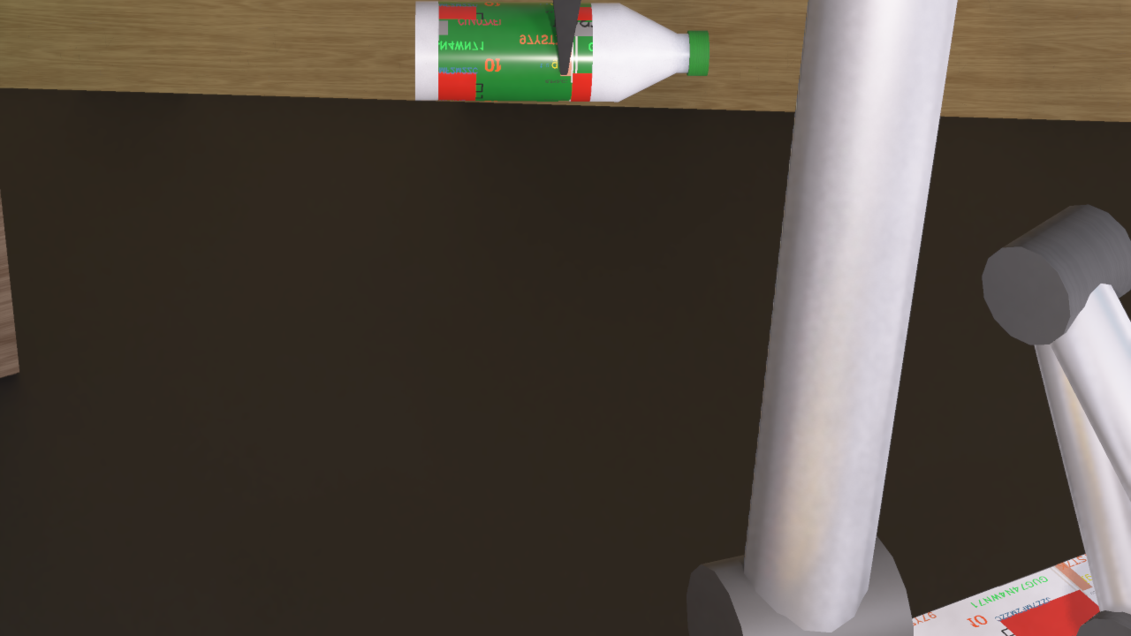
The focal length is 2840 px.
In the real scene, pixel column 1113, row 19 and pixel column 757, row 498 are separated by 299 cm, point to point.
From the lens, the bottle at pixel column 528, row 52 is about 185 cm away.
Weighing pixel column 431, row 132 against pixel column 1093, row 487 for camera distance, the nearer is pixel column 1093, row 487.
